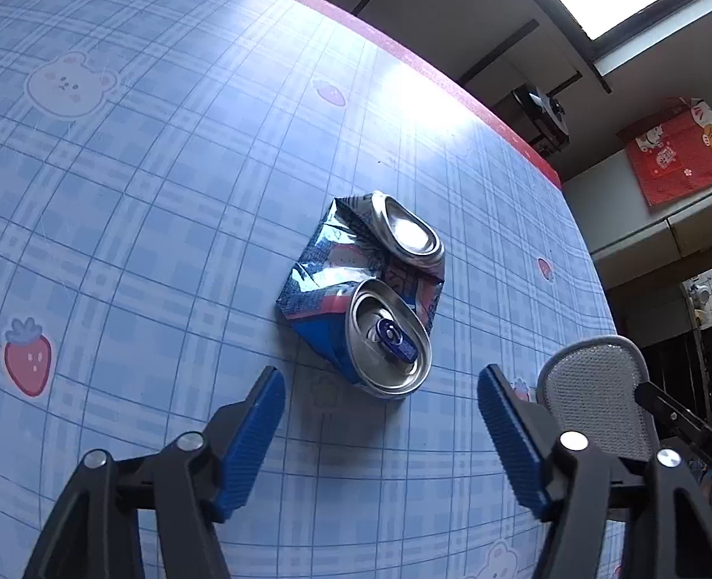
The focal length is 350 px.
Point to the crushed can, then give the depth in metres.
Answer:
(366, 295), 0.157 metres

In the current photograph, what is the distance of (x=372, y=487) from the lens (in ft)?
0.502

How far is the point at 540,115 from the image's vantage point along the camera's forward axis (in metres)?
0.915

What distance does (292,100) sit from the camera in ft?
0.701

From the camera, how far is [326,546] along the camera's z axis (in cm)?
12.9

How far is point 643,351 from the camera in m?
2.408

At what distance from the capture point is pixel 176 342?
0.428 feet

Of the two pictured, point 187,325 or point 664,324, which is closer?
point 187,325

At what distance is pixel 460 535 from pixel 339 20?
45.8 cm

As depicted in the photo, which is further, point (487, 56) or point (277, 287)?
point (487, 56)

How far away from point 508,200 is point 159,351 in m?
0.339

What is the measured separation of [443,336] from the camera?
8.43 inches

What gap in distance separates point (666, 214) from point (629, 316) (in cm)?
213.1

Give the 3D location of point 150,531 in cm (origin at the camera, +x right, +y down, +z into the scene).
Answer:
(-8.2, 9.3, 9.5)

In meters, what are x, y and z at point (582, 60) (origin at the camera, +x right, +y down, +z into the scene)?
(0.896, -0.932, 0.976)

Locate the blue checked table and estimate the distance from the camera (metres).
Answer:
(98,204), 0.126 metres

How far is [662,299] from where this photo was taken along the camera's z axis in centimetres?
225.6

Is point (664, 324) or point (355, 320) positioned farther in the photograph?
point (664, 324)

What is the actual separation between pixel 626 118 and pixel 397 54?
162.2 cm
